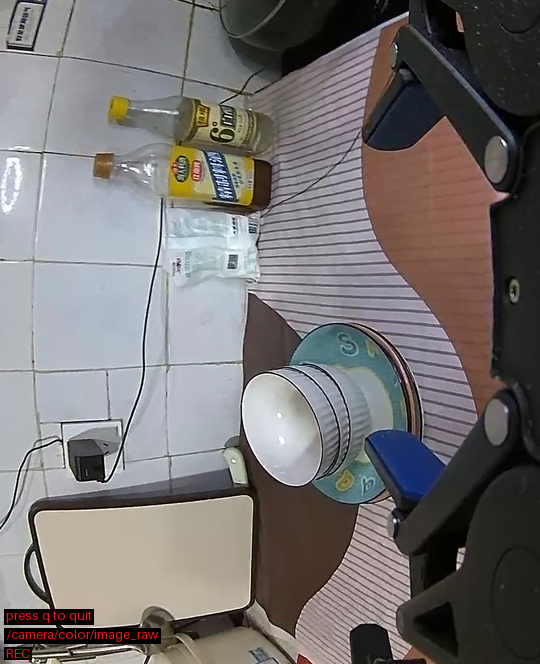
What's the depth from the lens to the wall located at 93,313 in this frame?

60.1 centimetres.

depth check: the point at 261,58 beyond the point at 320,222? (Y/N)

Y.

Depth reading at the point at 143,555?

63.7 centimetres.

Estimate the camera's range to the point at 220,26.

63.5 centimetres.

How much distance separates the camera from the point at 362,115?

48.3 centimetres.

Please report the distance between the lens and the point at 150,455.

67.4 centimetres.

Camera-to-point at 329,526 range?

56.0 centimetres.

